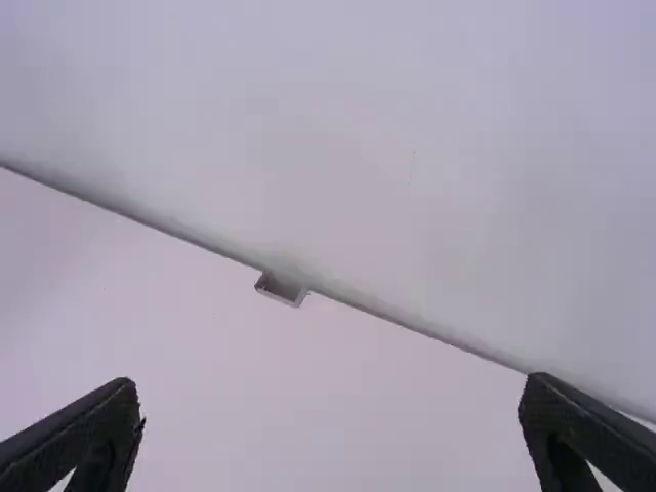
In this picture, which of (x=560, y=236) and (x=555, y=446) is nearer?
(x=555, y=446)

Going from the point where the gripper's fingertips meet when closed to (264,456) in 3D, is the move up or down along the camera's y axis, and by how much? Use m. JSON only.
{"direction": "down", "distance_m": 0.166}

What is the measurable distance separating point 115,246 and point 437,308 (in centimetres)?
43.0

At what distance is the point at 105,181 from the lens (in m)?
0.581

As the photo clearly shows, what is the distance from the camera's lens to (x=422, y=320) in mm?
505

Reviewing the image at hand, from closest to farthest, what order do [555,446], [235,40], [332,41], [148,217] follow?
[555,446] < [332,41] < [235,40] < [148,217]

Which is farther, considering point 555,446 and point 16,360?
point 16,360

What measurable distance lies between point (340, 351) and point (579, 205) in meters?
0.285

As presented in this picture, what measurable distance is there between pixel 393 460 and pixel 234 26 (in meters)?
0.431

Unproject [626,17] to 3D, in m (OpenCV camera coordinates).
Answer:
(0.182, -0.142, 0.244)

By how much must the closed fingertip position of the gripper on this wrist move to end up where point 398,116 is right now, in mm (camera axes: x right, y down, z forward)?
(58, -149, 246)

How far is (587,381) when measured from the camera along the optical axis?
1.517ft

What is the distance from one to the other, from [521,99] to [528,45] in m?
0.038

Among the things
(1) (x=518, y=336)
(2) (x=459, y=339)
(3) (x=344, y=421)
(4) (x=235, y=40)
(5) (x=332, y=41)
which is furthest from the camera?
(2) (x=459, y=339)

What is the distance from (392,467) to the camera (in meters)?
0.392

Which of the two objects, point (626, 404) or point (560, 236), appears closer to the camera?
point (560, 236)

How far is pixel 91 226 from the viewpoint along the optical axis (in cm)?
56.4

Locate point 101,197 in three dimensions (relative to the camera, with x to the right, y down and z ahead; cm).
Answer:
(-34.8, -8.2, 61.0)

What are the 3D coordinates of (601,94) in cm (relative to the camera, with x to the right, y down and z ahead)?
(18.7, -10.8, 27.4)

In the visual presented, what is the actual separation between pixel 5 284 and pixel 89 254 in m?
0.097

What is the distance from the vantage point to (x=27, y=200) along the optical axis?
58.3 centimetres

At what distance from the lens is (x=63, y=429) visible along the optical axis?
69 millimetres

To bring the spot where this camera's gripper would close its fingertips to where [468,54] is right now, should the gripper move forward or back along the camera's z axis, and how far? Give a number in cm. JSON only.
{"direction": "forward", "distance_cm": 19.5}

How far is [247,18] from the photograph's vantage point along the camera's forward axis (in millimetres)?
336

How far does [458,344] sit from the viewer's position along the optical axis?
509 millimetres

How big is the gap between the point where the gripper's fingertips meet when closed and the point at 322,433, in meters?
0.348

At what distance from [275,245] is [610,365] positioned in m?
0.409
